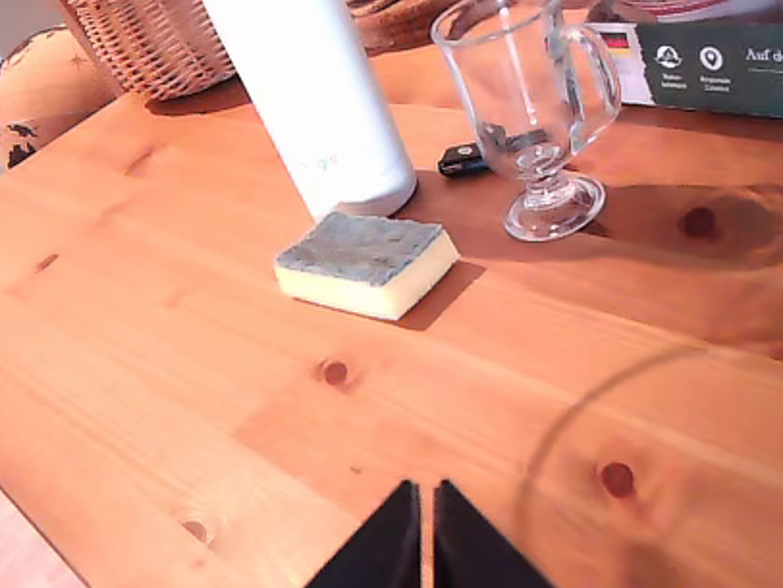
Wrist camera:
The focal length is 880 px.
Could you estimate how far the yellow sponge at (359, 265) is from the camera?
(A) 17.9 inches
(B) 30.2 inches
A

